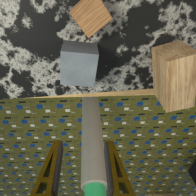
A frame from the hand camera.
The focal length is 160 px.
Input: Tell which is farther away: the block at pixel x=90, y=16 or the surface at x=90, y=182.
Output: surface at x=90, y=182
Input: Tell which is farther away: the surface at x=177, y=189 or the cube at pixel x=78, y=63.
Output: surface at x=177, y=189
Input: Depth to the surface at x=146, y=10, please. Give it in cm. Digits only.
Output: 24.0
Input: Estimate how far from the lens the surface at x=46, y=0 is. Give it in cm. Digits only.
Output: 22.1
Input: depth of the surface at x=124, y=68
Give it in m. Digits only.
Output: 0.292
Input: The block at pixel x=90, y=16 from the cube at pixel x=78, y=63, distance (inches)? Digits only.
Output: 2.4
